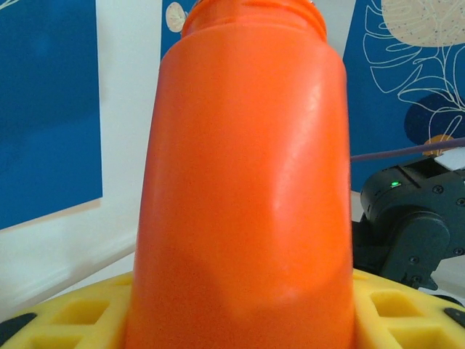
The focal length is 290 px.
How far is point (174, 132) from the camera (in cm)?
6.0
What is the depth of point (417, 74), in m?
0.551
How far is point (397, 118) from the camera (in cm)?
58.8
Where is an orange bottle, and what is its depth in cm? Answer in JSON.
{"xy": [243, 267], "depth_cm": 5.2}
